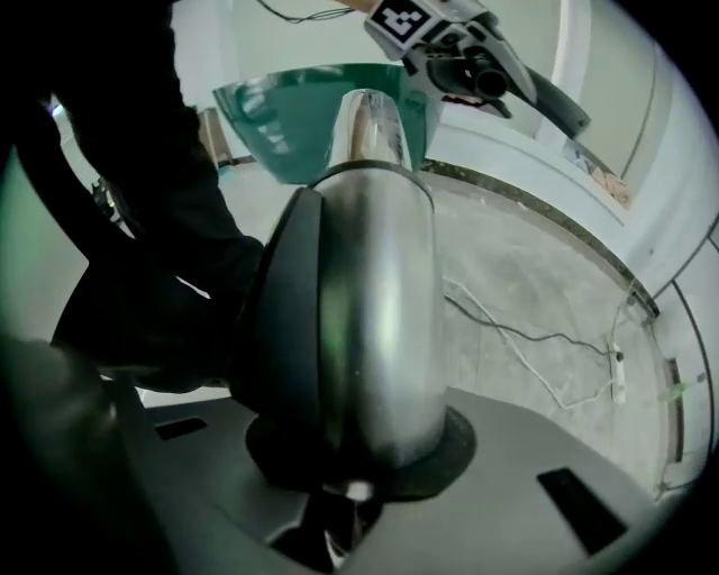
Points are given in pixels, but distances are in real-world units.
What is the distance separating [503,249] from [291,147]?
3.418ft

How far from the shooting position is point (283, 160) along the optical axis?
0.710 metres

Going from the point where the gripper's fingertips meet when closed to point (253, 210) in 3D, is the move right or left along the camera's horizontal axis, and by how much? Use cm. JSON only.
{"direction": "left", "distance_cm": 52.6}

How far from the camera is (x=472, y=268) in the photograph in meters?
0.462

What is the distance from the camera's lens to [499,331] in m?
0.340

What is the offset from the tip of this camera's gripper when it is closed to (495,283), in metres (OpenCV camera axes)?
(0.401, -0.067, 0.321)

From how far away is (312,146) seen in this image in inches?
25.07

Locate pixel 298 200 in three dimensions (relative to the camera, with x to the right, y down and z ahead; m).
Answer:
(-0.029, -0.039, 0.068)

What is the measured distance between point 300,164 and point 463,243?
0.852 meters

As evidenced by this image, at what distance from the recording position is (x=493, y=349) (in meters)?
0.317

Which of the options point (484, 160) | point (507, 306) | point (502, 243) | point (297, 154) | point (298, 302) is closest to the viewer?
point (298, 302)

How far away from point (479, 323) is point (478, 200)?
0.803 metres

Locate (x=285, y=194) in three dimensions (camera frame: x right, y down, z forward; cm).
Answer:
(-40.2, -48.7, 76.8)

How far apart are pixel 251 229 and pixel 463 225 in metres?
0.864

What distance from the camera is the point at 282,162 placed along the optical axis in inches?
28.48

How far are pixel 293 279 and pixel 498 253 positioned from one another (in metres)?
0.692

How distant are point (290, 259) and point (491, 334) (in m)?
0.448

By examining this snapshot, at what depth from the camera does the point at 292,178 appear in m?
0.807

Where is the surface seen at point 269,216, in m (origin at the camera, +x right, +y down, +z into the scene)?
(-0.413, -0.317, 0.652)

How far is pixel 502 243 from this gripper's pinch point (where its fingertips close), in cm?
75.2

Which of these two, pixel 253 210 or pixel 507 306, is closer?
pixel 507 306

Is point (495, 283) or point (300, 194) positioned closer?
point (300, 194)

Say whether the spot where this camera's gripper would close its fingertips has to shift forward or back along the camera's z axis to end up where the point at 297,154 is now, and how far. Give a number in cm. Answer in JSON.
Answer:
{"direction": "forward", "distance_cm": 57.3}

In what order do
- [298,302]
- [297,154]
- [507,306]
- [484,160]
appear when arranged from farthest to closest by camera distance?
1. [484,160]
2. [297,154]
3. [507,306]
4. [298,302]

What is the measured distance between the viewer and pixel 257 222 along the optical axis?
24.52 inches

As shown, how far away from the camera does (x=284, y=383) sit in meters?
0.063

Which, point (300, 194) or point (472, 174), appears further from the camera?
point (472, 174)
